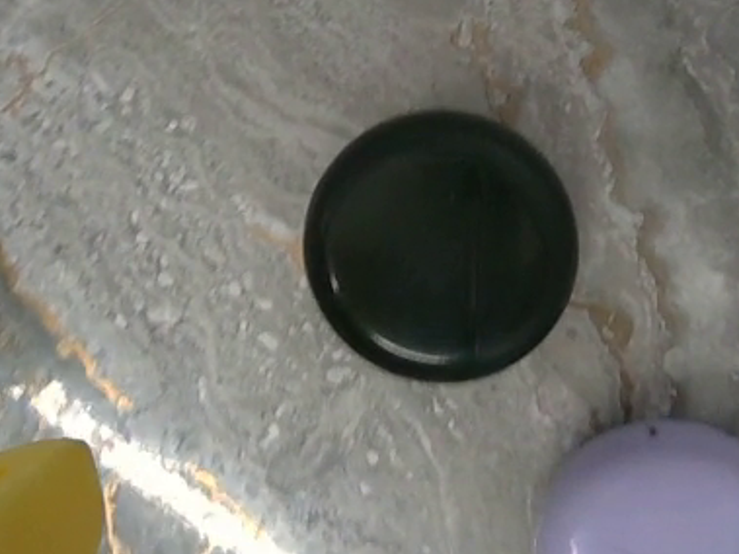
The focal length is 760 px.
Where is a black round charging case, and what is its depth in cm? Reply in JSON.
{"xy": [441, 244], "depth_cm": 13.0}
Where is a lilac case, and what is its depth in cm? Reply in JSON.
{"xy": [658, 541], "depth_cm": 13.1}
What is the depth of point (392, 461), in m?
0.154
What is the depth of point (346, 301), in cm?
13.4
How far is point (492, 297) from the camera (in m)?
0.131
